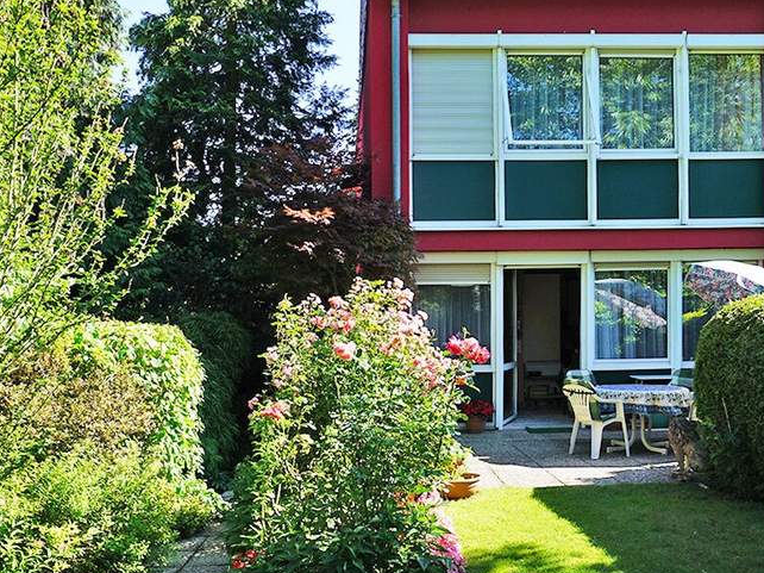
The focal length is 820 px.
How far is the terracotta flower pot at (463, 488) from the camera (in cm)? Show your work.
Edge pixels: (441, 489), (478, 483)
True size ≈ 33.2 cm
Size in the image = √((478 − 441)² + (489 − 483)²) = 37 px
Distance = focal length × true size / size in the image = 820 × 33.2 / 37 = 735.8 cm
